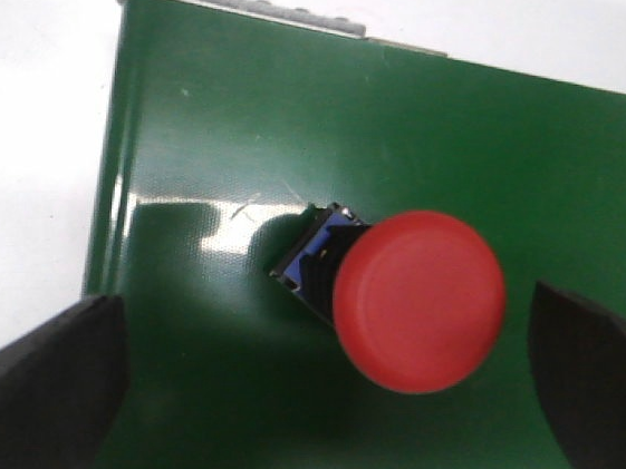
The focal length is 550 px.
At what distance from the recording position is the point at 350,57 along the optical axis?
0.185 m

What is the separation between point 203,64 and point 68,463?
0.420 feet

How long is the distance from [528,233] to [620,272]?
43mm

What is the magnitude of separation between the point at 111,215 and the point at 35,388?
0.105m

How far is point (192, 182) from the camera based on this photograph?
0.176 meters

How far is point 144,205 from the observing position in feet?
0.566

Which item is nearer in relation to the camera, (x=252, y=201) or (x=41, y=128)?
(x=252, y=201)

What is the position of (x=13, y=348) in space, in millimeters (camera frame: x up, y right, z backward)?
(-16, -41, -78)

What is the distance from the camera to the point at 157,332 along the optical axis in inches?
6.84

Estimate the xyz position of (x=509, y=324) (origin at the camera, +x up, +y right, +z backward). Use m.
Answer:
(-0.033, 0.072, -0.202)

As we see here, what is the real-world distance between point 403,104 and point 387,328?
103mm

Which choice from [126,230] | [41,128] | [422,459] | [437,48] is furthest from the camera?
[437,48]

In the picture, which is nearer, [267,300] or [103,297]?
[103,297]

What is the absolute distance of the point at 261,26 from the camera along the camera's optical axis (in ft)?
0.583

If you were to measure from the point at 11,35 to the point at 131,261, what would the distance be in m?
0.124

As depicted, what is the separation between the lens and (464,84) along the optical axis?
195 millimetres

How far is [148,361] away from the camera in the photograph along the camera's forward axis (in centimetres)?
17.3

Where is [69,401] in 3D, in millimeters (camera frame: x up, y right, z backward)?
(-24, -35, -82)

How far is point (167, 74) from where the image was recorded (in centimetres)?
17.2

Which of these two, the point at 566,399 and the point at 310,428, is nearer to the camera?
the point at 566,399

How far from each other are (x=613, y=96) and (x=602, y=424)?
169 mm

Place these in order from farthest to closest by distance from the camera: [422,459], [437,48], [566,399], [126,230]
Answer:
[437,48]
[422,459]
[126,230]
[566,399]

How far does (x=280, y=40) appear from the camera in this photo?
0.589 feet
